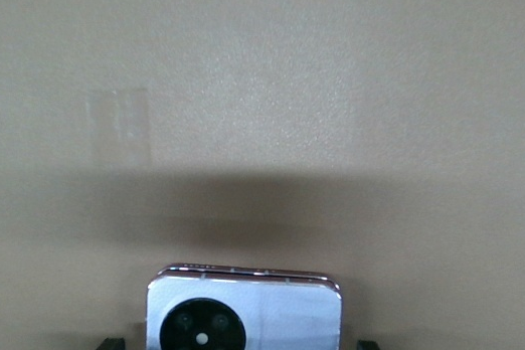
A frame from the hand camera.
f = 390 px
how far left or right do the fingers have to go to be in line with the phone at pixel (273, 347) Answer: 13 millimeters right, roughly.
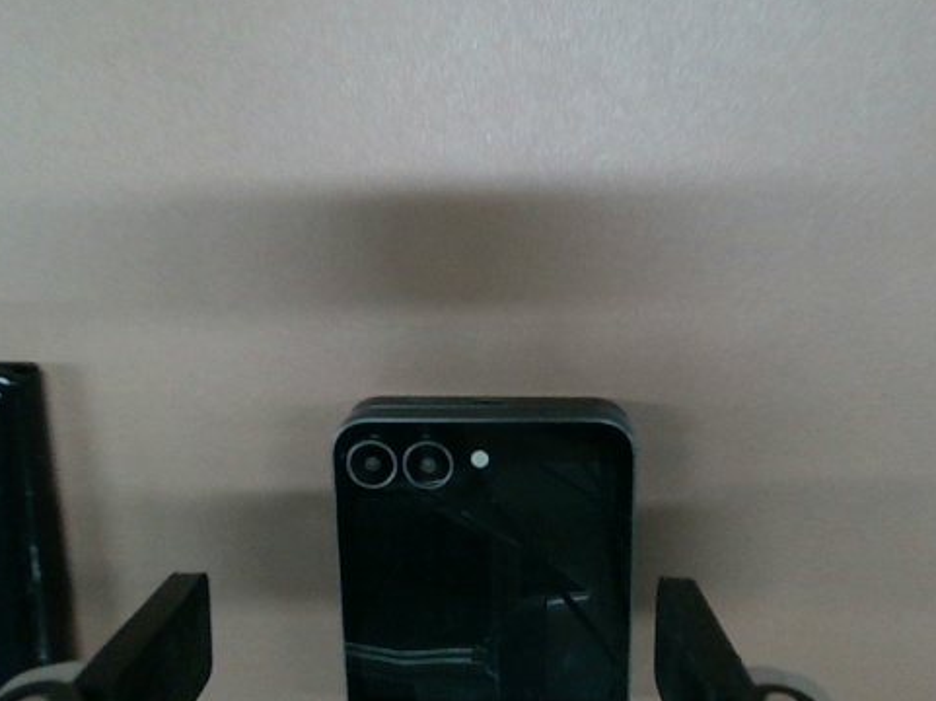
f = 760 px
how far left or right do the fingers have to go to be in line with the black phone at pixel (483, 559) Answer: 10 millimeters right, roughly.
